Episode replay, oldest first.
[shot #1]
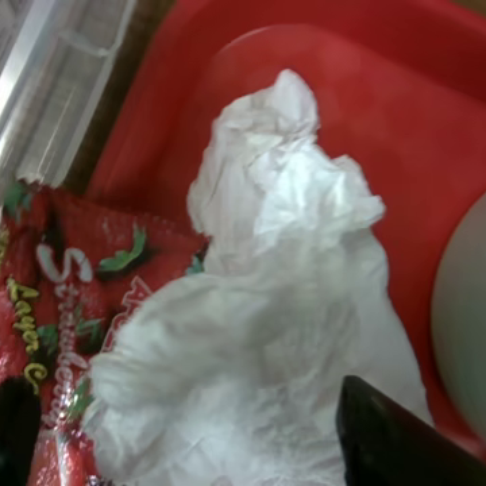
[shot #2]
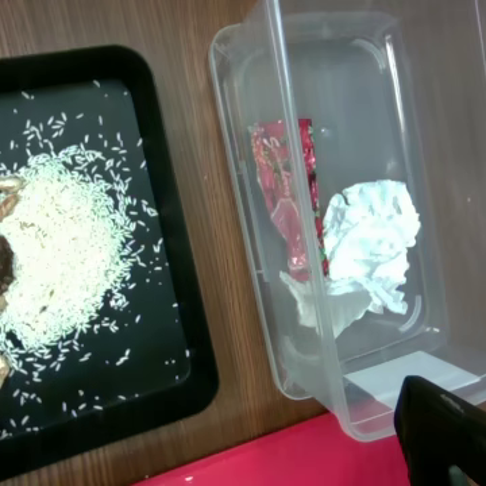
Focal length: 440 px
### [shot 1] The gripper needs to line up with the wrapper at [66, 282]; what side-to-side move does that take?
0.030 metres left

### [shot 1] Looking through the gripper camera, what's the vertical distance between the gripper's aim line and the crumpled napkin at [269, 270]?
0.020 metres up

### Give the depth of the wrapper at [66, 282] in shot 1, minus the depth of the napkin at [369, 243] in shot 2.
-0.250 metres

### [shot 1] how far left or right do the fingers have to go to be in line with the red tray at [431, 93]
0.080 metres right

